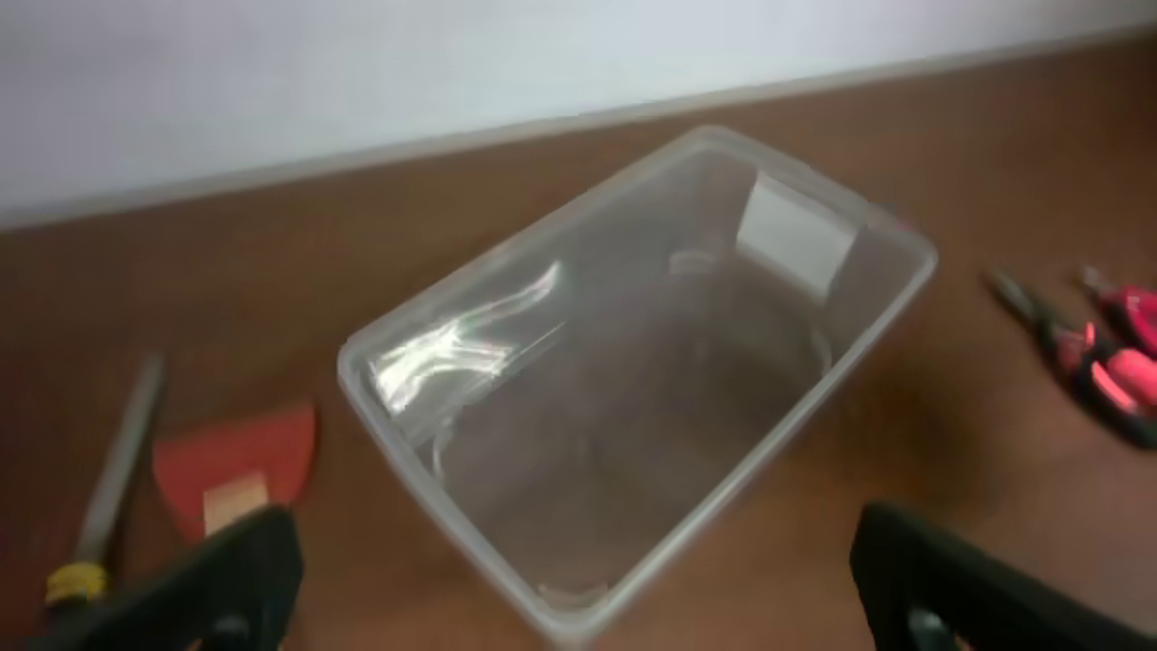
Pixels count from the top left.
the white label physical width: 8.0 cm.
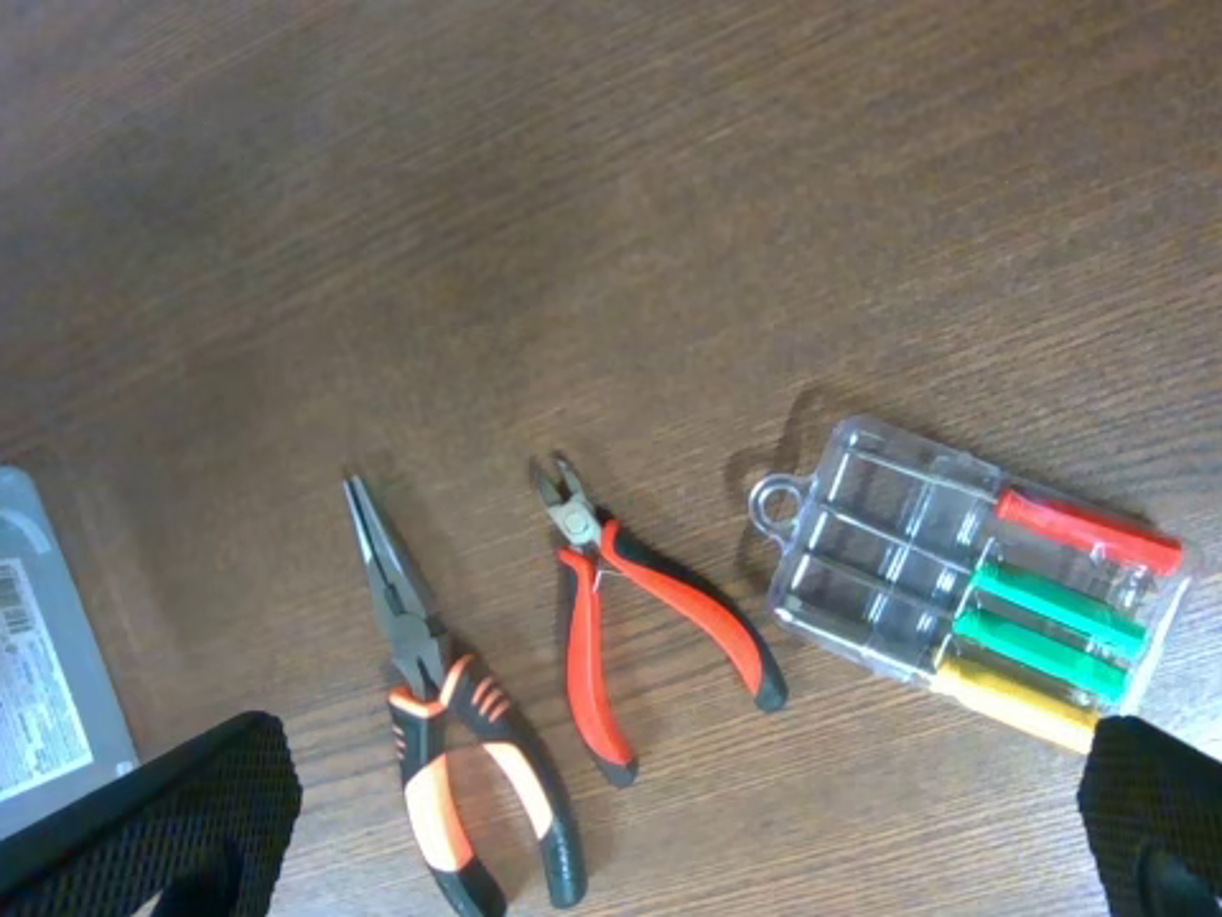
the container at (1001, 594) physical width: 7.0 cm.
